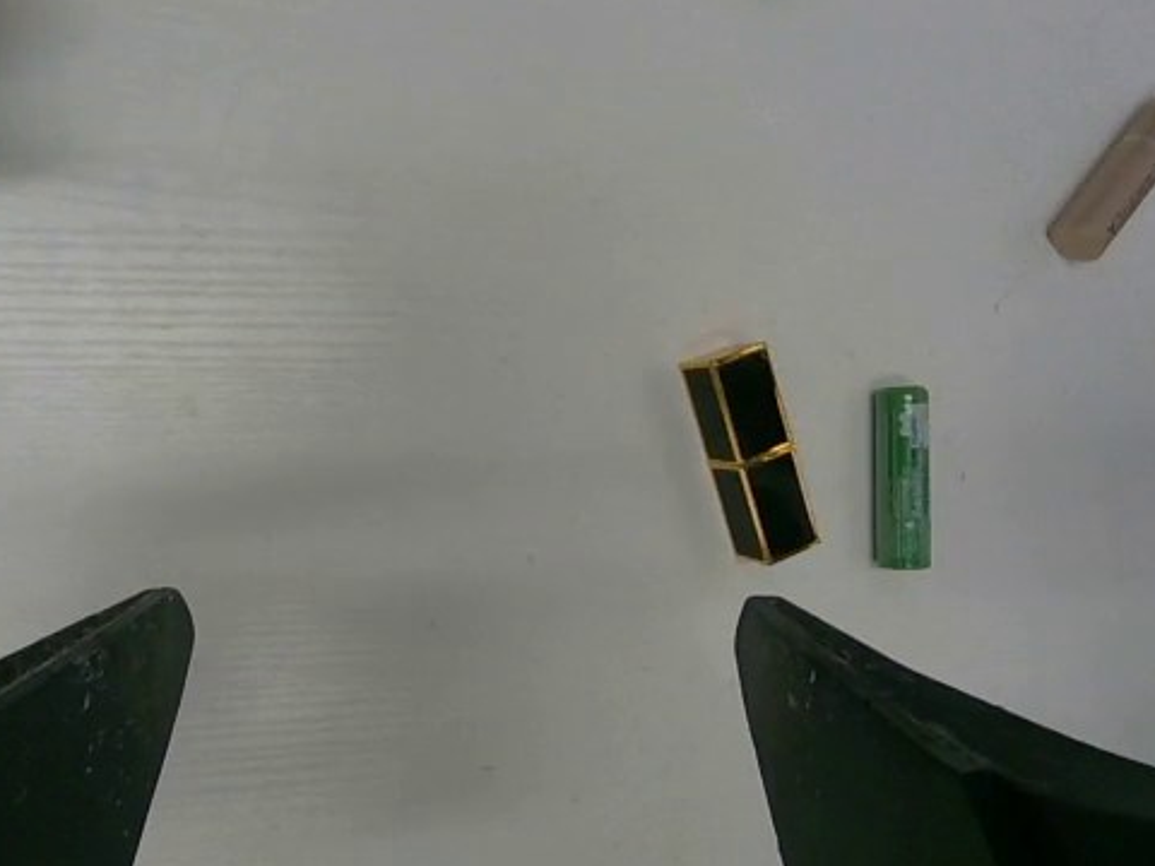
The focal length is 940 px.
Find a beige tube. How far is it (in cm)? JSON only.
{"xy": [1146, 147], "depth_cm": 36.3}
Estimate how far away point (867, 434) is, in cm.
35.6
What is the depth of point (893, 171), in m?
0.351
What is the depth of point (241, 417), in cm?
28.9
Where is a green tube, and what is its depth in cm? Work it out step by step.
Location: (901, 407)
Endpoints: (902, 386), (902, 568)
Size in pixels = 568 − 386 = 182 px
Physical size ≈ 6.8 cm
Depth = focal length × physical size / size in pixels = 940 × 6.8 / 182 = 35.1 cm
